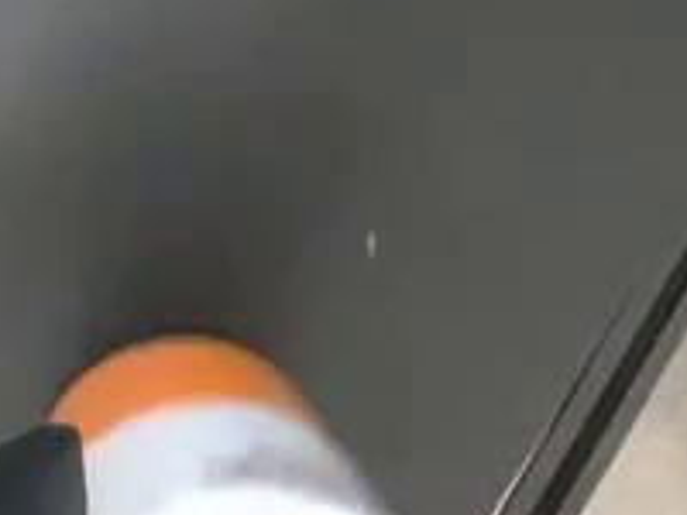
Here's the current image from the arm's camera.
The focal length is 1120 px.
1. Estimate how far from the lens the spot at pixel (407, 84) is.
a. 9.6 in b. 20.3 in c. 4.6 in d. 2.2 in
a. 9.6 in
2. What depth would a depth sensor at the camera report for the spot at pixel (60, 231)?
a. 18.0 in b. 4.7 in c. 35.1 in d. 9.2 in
d. 9.2 in
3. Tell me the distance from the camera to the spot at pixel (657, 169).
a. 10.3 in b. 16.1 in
a. 10.3 in
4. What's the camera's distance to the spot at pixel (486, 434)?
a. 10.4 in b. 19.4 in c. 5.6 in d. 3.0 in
a. 10.4 in
